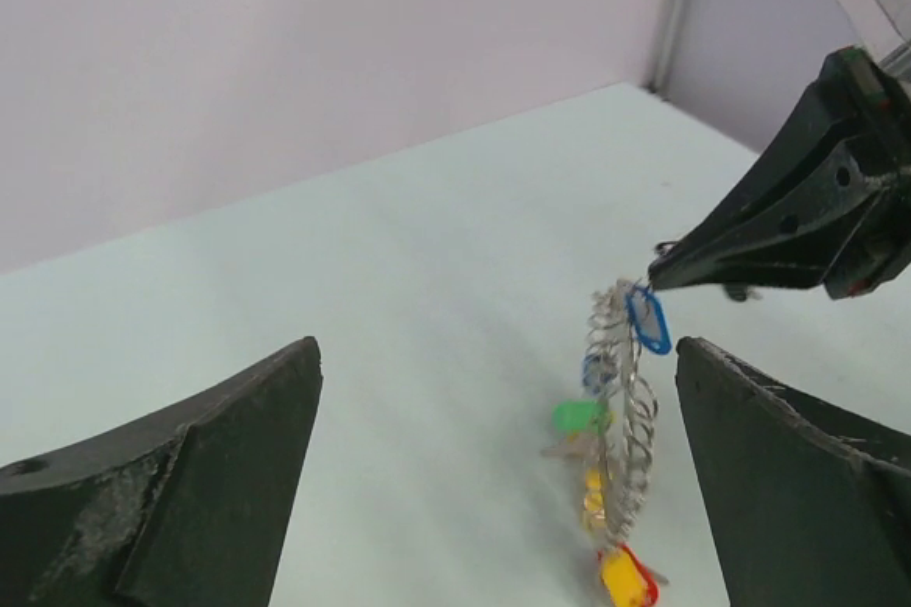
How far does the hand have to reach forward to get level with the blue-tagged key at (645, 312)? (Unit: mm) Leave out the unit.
111

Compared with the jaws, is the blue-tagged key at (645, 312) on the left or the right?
right

